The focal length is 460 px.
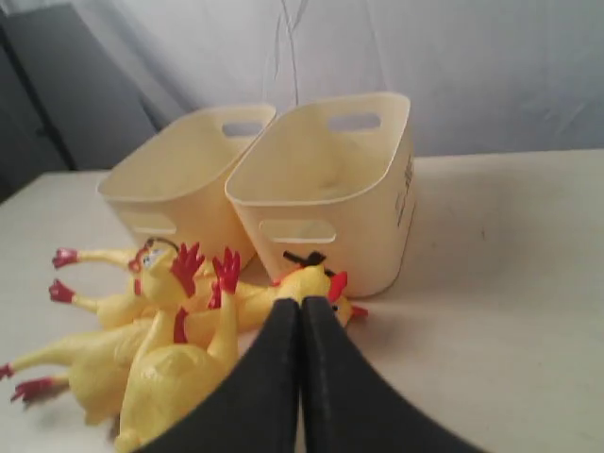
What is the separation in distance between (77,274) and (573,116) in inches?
30.66

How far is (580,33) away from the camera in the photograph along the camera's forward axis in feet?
2.084

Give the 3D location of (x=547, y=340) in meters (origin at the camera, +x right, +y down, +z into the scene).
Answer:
(0.213, 0.115, 0.404)

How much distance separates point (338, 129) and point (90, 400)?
447 millimetres

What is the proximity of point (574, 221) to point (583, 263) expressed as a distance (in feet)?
0.225

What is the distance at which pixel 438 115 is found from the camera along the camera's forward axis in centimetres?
79.7

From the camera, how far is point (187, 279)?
374mm

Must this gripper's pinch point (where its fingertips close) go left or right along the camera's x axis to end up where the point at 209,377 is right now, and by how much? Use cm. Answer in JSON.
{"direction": "left", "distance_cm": 6.9}

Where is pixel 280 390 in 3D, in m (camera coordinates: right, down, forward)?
(-0.003, 0.030, 0.076)

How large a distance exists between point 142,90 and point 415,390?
935 millimetres

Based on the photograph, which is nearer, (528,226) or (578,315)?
(578,315)

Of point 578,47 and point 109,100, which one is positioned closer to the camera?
point 578,47

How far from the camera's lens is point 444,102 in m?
0.776

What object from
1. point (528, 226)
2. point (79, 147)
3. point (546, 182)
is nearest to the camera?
point (528, 226)

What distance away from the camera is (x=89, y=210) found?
874 mm

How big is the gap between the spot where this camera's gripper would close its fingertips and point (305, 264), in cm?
36.4

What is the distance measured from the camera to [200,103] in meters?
1.014

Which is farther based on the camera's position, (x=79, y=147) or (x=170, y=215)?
(x=79, y=147)

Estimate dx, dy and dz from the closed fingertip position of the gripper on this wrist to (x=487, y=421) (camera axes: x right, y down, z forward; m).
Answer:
(0.144, 0.133, 0.242)

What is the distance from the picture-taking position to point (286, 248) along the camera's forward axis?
0.478m

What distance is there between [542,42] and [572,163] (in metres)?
0.188

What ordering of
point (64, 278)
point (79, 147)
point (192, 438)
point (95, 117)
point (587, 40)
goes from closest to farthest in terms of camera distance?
point (192, 438)
point (587, 40)
point (64, 278)
point (95, 117)
point (79, 147)

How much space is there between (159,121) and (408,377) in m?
0.920

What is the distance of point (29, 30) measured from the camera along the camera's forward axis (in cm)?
114.0

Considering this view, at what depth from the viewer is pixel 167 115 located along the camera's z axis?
1109 millimetres

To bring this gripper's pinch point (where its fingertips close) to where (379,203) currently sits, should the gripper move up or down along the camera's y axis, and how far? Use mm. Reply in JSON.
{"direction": "up", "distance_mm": 35}

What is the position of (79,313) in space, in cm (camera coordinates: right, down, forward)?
(-28.9, 14.0, 61.3)
